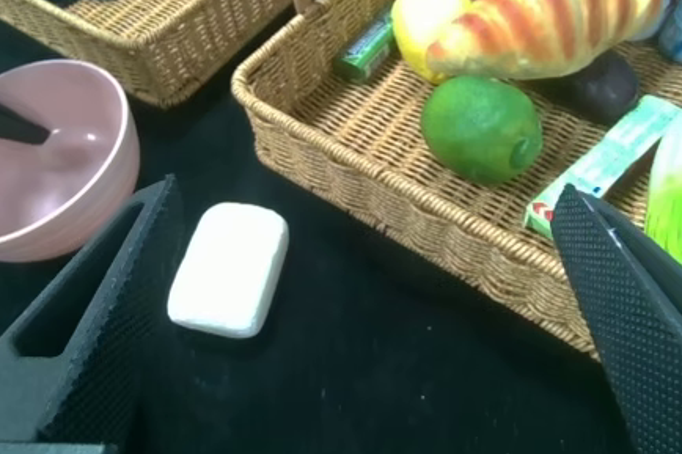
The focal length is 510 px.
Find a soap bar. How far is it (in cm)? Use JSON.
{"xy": [233, 259], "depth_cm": 32.3}
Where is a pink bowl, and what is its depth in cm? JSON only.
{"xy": [7, 201], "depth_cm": 37.4}
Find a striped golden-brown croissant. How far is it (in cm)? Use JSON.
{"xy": [555, 13], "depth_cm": 29.8}
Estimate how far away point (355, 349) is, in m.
0.30
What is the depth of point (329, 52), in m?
0.40
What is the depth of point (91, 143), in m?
0.40
